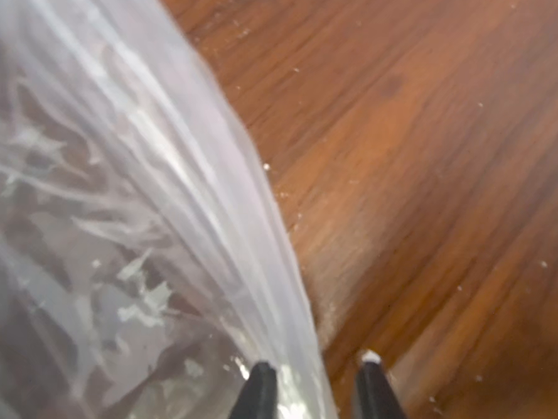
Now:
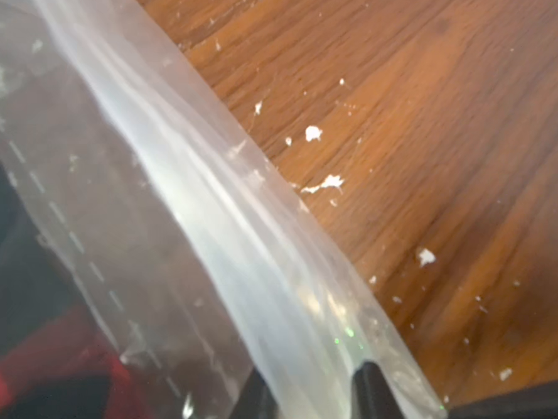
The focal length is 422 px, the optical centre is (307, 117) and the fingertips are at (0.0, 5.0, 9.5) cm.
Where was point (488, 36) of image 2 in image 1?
[451, 91]
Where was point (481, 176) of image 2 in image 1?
[438, 262]
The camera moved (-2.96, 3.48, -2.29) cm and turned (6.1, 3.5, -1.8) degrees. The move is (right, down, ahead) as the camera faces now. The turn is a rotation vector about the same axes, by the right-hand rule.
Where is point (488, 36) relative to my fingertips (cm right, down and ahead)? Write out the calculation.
In image 1: (451, 91)
Lens distortion: small
With the camera's turn undone = (451, 91) rotated by (-6.1, -3.5, 1.8) degrees = (423, 140)
Shift in y = 140 - 36 = 104 px
Pixels from centre = 140 - 117 = 23 px
Depth = (focal length * move down - pixels from centre * move ahead) / shift = (422 * 3.48 - 23 * (-2.29)) / 104 = (1468.56 - (-52.67)) / 104 = 1521.23 / 104 = 14.6 cm
Right of the camera ≈ 6.3 cm
Down from the camera ≈ -2.6 cm
From the fingertips = (right, down, depth) - fingertips = (6.3, -2.6, 14.6) - (0.0, 5.0, 9.5) = (6.3, -7.6, 5.1) cm
If I closed now, would that point be between the fingertips? no
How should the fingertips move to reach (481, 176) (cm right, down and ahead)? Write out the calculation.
In image 1: (438, 262)
Lens distortion: small
With the camera's turn undone = (438, 262) rotated by (-6.1, -3.5, 1.8) degrees = (410, 315)
Shift in y = 315 - 176 = 139 px
Pixels from centre = 315 - 117 = 198 px
Depth = (focal length * move down - pixels from centre * move ahead) / shift = (422 * 3.48 - 198 * (-2.29)) / 139 = (1468.56 - (-453.42)) / 139 = 1921.98 / 139 = 13.8 cm
Right of the camera = (x - centre x) * depth / focal length = (481 - 307) * 13.8 / 422 = 5.7 cm
Down from the camera = (y - centre y) * depth / focal length = (176 - 117) * 13.8 / 422 = 1.9 cm
From the fingertips = (right, down, depth) - fingertips = (5.7, 1.9, 13.8) - (0.0, 5.0, 9.5) = (5.7, -3.1, 4.3) cm
If I closed now, would that point be between the fingertips? no
